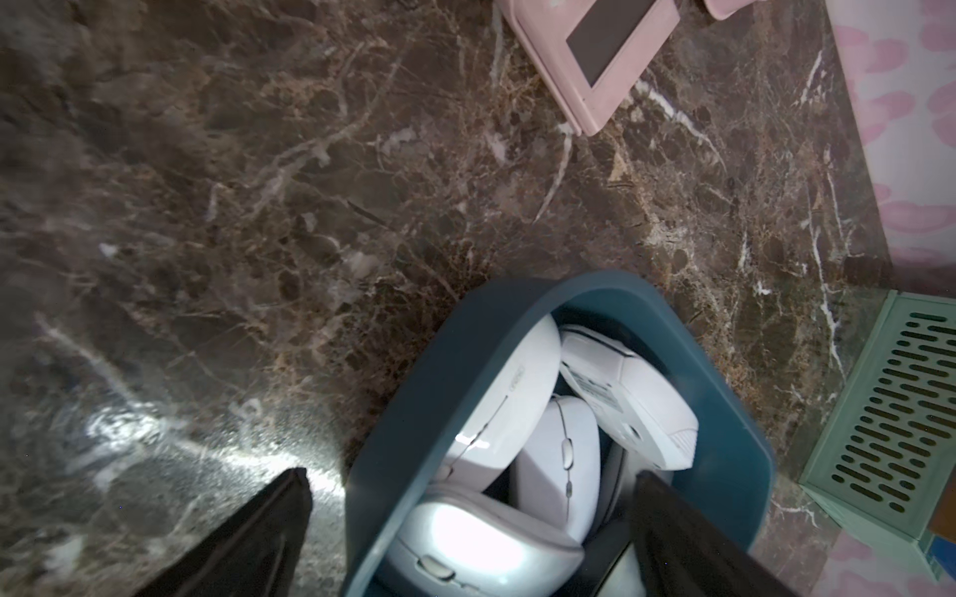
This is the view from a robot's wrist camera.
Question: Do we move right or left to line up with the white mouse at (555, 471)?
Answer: right

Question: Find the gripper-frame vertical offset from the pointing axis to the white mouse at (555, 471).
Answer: down: 0.049 meters

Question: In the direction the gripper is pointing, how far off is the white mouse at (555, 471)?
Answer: 0.042 meters

